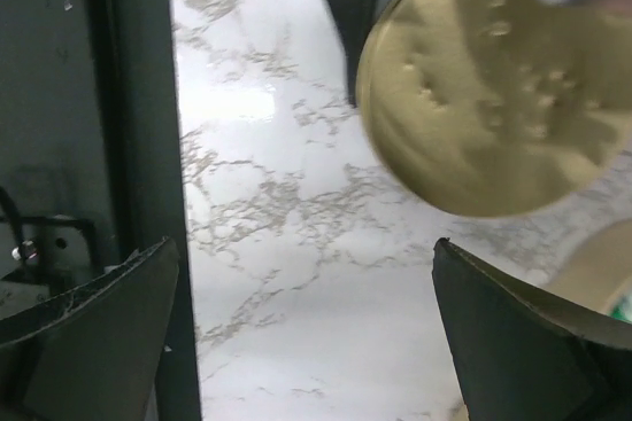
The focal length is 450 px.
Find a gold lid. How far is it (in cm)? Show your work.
Location: (500, 99)
Endpoints: (375, 26), (614, 154)
Span in pixels = √((614 − 375)² + (154 − 26)²) = 271 px
True span ≈ 8.3 cm
Distance = focal length × true span / span in pixels = 450 × 8.3 / 271 = 13.8 cm
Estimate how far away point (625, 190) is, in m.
0.207
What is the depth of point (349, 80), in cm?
17.6
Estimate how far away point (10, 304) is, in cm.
25.3
